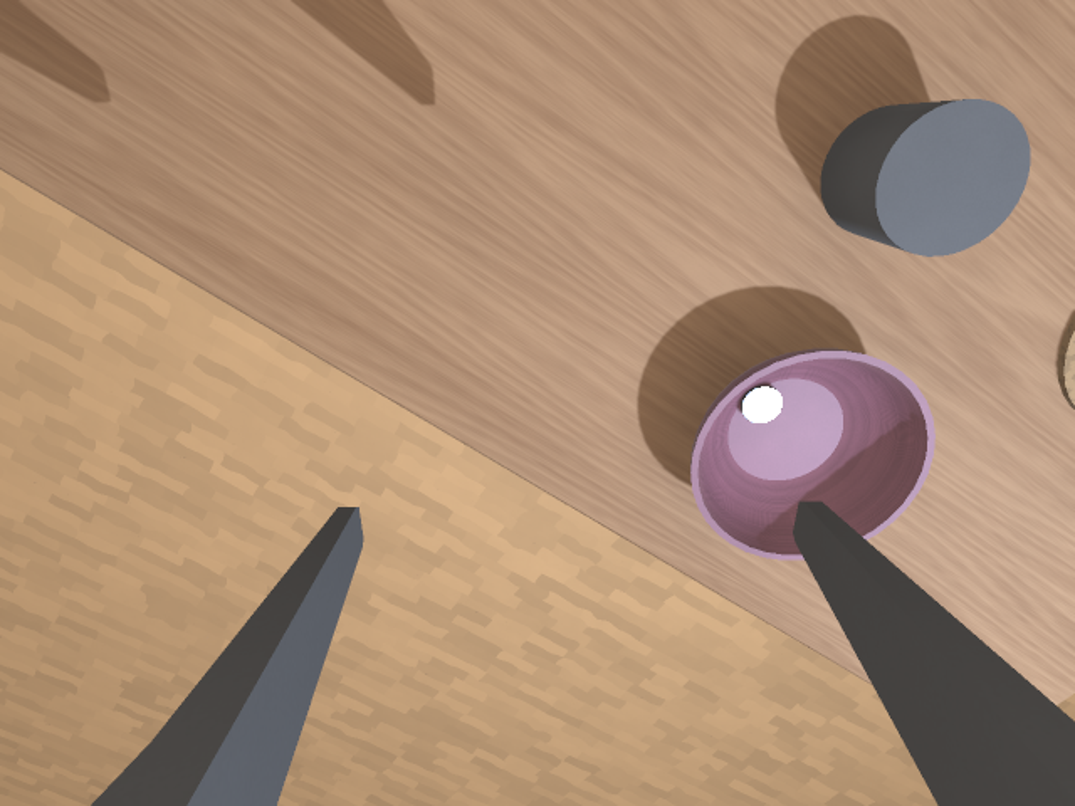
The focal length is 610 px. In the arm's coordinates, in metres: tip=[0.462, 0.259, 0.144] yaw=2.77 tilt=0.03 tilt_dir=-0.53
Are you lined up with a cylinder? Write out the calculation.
Cylinder: at (928, 175)
Going straight down, the gripper lands at: (562, 322)
Offset right in the picture: about 0.118 m
Offset up in the picture: about 0.063 m
Picture right, in the arm's axes = (cos(yaw), sin(yaw)) = (cos(2.77), sin(2.77)) = (-0.932, 0.363)
Picture up, in the arm's axes = (-sin(yaw), cos(yaw)) = (-0.363, -0.932)
Move = offset right * picture right + offset up * picture up = 0.118 * (-0.932, 0.363) + 0.063 * (-0.363, -0.932) = (-0.133, -0.016) m
New position = tip + move = (0.462, 0.259) + (-0.133, -0.016) = (0.329, 0.243) m
Length of the move = sqrt((-0.133)^2 + (-0.016)^2) = 0.134 m
Lined up (within 0.02 m)? 0.134 >= 0.02, so no
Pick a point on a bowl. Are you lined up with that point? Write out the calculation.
Bowl: at (812, 449)
Going straight down, the gripper lands at: (562, 322)
Offset right in the picture: about 0.118 m
Offset up in the picture: about -0.061 m
Picture right, in the arm's axes = (cos(yaw), sin(yaw)) = (cos(2.77), sin(2.77)) = (-0.932, 0.363)
Picture up, in the arm's axes = (-sin(yaw), cos(yaw)) = (-0.363, -0.932)
Move = offset right * picture right + offset up * picture up = 0.118 * (-0.932, 0.363) + (-0.061) * (-0.363, -0.932) = (-0.088, 0.100) m
New position = tip + move = (0.462, 0.259) + (-0.088, 0.100) = (0.374, 0.359) m
Length of the move = sqrt((-0.088)^2 + 0.100^2) = 0.133 m
Lined up (within 0.02 m)? 0.133 >= 0.02, so no
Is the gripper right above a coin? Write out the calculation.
Coin: at (761, 403)
Going straight down, the gripper lands at: (562, 322)
Offset right in the picture: about 0.090 m
Offset up in the picture: about -0.036 m
Picture right, in the arm's axes = (cos(yaw), sin(yaw)) = (cos(2.77), sin(2.77)) = (-0.932, 0.363)
Picture up, in the arm's axes = (-sin(yaw), cos(yaw)) = (-0.363, -0.932)
Move = offset right * picture right + offset up * picture up = 0.090 * (-0.932, 0.363) + (-0.036) * (-0.363, -0.932) = (-0.071, 0.066) m
New position = tip + move = (0.462, 0.259) + (-0.071, 0.066) = (0.391, 0.325) m
Length of the move = sqrt((-0.071)^2 + 0.066^2) = 0.097 m
Lined up (within 0.02 m)? 0.097 >= 0.02, so no
